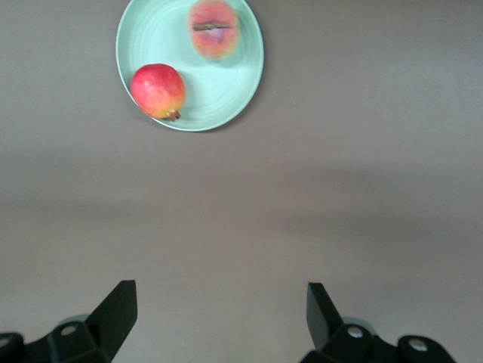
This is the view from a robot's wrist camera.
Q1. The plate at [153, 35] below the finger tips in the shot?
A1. no

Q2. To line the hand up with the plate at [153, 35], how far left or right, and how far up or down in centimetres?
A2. left by 12.9 cm / up by 25.7 cm

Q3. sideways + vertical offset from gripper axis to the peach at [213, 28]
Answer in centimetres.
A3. left by 2.7 cm / up by 24.1 cm

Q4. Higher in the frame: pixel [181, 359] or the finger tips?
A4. the finger tips

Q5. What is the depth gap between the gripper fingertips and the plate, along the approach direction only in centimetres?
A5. 33.2 cm

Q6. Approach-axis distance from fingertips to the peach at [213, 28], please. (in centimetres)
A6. 26.1 cm

